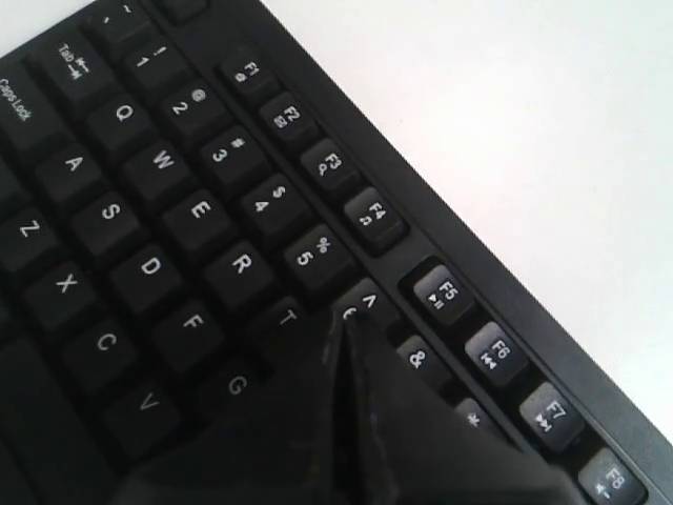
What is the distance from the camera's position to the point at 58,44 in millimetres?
155

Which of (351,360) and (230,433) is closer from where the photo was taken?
(230,433)

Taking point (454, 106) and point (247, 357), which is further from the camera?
point (454, 106)

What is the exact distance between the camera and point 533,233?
16.6 cm

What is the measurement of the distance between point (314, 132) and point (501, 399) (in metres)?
0.086

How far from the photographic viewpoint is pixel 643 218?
170mm

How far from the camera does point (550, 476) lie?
56 mm

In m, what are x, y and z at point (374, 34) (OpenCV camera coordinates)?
(0.014, -0.071, 0.186)

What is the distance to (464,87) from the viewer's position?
0.596 ft

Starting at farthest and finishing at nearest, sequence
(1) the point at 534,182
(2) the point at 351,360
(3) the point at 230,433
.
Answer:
(1) the point at 534,182
(2) the point at 351,360
(3) the point at 230,433

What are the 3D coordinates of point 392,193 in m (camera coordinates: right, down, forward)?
(0.016, -0.011, 0.145)

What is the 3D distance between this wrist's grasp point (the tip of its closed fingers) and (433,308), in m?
0.030

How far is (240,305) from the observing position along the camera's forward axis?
0.132 m

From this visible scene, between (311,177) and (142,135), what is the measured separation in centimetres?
4.9

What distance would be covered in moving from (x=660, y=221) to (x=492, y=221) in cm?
5.6

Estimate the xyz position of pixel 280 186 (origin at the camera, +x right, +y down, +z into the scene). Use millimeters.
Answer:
(-15, -12, 142)

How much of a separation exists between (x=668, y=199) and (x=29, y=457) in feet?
0.653

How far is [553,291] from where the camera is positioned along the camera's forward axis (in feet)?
0.526

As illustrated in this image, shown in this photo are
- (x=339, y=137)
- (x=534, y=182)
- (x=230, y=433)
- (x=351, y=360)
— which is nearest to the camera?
(x=230, y=433)

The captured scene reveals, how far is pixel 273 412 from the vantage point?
0.073 metres

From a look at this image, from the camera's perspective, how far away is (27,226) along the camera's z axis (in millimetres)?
137

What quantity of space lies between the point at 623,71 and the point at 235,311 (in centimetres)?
16.1

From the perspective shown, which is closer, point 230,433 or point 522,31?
point 230,433

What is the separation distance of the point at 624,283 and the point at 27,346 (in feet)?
0.556

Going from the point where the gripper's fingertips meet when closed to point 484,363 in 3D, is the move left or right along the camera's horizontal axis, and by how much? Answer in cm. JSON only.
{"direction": "right", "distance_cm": 3.5}

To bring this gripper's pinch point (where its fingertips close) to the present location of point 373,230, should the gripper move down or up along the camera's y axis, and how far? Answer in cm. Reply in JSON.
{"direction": "up", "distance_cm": 3.4}

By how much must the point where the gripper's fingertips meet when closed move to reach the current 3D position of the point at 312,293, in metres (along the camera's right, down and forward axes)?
(-0.007, -0.018, 0.013)
